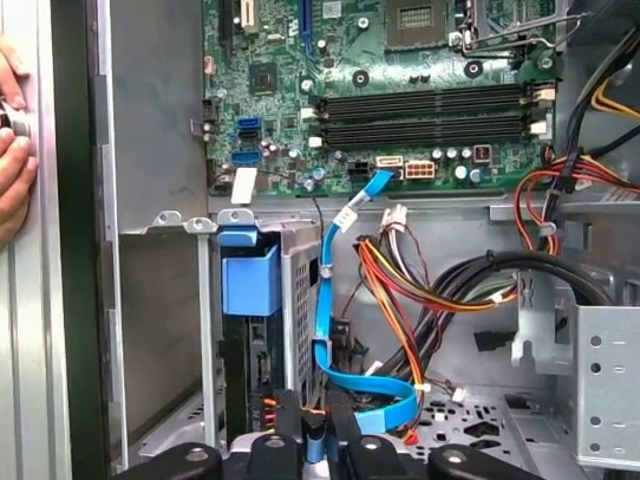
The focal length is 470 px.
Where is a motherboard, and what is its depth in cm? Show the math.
Position in the image: (348, 66)
Edges: (204, 68), (557, 68)
Apparent size = 557 - 204 = 353 px
True size: about 24.5 cm
Distance from the camera = focal length * true size / apparent size = 470 * 24.5 / 353 = 32.6 cm
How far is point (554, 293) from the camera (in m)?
0.268
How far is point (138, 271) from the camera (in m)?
0.279
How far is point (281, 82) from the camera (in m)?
0.347
